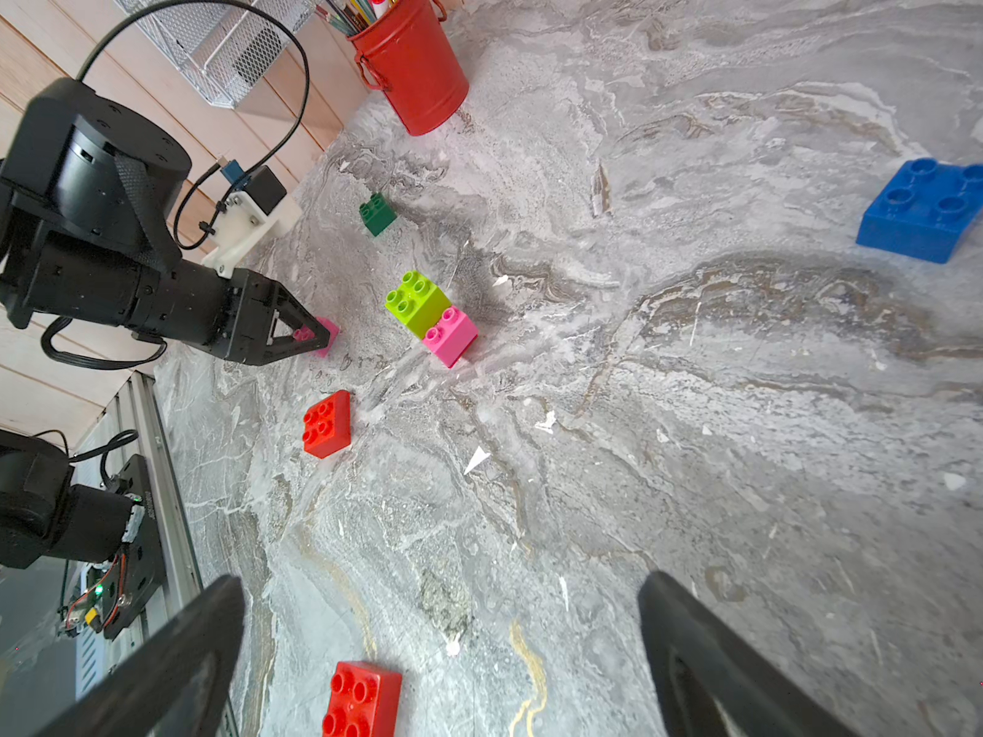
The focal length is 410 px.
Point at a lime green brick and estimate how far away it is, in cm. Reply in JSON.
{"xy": [416, 303], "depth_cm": 27.4}
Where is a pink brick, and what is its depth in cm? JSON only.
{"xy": [453, 333], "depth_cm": 27.5}
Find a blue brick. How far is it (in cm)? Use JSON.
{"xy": [916, 221], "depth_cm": 17.8}
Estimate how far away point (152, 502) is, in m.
0.442
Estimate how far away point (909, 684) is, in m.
0.138
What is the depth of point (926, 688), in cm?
13.6
